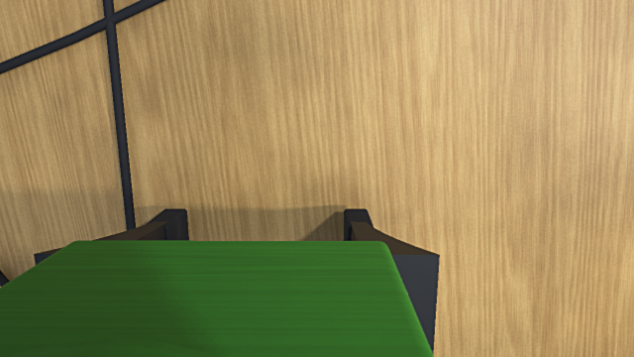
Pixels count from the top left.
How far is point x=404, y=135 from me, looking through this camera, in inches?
about 6.6 inches
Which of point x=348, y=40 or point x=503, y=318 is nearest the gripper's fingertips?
point x=348, y=40
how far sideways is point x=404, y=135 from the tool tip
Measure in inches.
right: 2.2 inches
